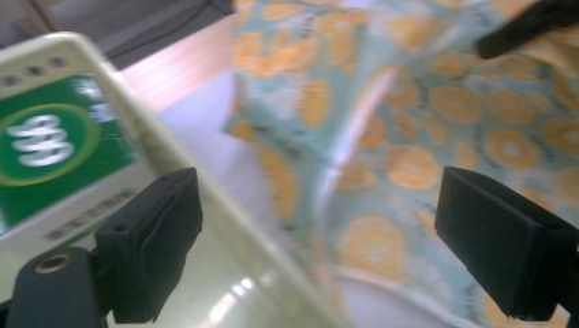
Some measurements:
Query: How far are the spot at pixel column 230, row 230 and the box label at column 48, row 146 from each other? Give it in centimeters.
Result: 11 centimeters
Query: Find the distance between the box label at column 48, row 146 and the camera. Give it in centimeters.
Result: 16 centimeters
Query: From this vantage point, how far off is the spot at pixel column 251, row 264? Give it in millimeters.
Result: 176 millimeters
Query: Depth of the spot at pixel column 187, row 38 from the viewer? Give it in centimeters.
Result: 37 centimeters
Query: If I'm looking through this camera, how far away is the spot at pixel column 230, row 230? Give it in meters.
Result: 0.17 meters
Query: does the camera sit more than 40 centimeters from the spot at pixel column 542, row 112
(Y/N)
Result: N
